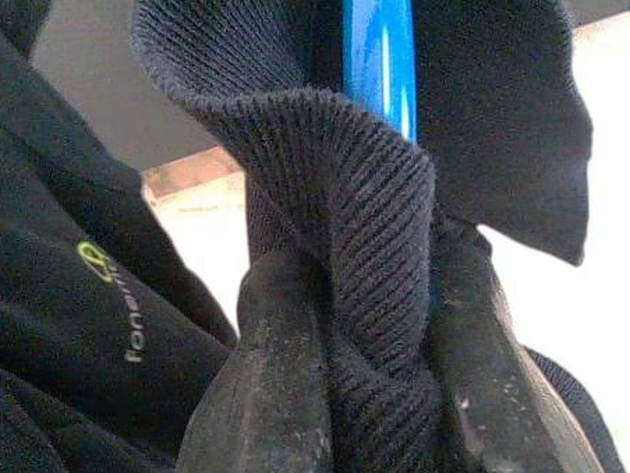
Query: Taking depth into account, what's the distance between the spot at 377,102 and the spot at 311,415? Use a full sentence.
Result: Taking depth into account, the spot at 377,102 and the spot at 311,415 are 4.0 cm apart.
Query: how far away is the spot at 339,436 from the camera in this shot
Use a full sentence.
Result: From the lens, the spot at 339,436 is about 6.1 cm away.
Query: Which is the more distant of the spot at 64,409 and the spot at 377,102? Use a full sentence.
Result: Between the spot at 64,409 and the spot at 377,102, the greater distance from the camera belongs to the spot at 64,409.
